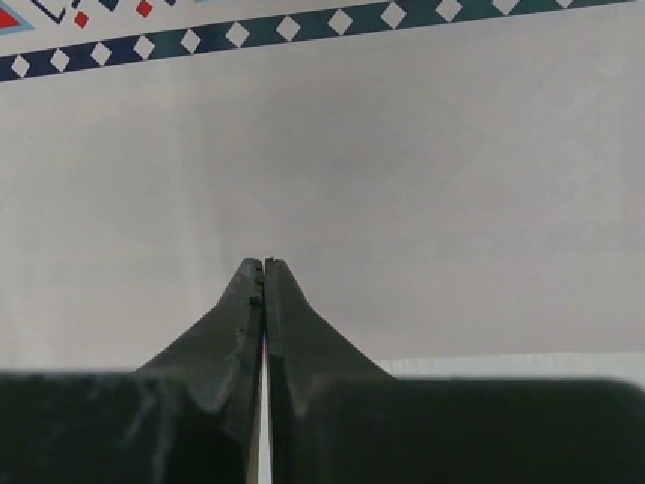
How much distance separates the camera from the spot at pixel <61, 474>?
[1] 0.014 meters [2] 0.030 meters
[2]
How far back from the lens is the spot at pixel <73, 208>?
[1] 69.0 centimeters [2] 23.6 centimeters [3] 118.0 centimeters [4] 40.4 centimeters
[2]
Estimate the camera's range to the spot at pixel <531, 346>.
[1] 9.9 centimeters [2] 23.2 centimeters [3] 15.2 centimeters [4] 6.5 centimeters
[2]
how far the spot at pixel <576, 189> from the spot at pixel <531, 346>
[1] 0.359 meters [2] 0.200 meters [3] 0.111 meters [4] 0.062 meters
[4]
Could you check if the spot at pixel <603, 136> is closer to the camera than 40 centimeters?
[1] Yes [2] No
[1]
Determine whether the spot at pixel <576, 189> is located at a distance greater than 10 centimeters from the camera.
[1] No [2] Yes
[2]
